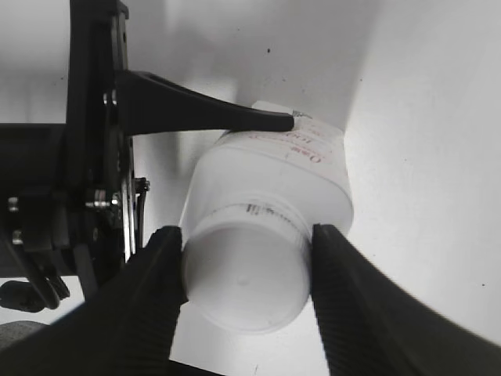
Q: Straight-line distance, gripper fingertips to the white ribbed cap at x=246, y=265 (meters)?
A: approx. 0.019 m
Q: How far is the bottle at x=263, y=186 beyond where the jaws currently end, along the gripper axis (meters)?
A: approx. 0.005 m
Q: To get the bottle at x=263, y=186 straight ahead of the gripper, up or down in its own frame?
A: up
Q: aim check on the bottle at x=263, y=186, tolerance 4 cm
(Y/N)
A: Y
